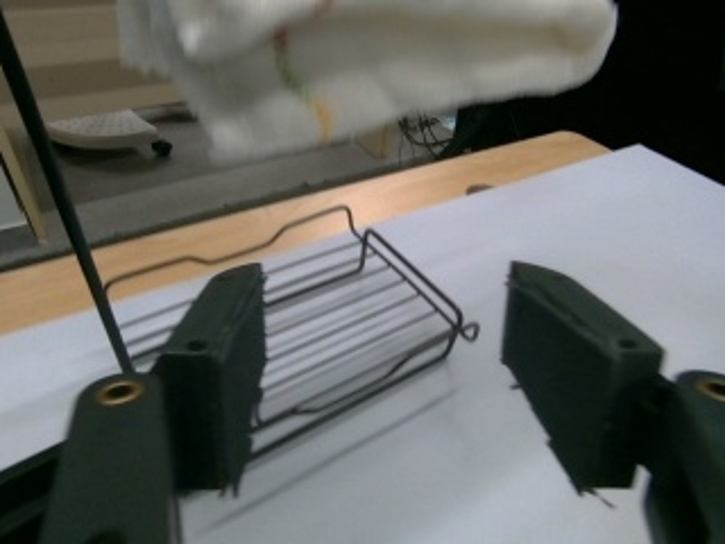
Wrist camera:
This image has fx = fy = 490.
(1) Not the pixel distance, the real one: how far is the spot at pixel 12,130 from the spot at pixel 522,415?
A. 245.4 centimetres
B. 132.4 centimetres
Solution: B
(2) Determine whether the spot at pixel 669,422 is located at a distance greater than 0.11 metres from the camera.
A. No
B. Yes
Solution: A
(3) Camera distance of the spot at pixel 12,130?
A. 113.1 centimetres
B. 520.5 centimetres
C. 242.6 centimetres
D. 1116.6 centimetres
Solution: A
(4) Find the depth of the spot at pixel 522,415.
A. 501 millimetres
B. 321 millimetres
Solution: B
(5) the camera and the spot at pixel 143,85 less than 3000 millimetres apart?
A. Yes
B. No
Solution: A
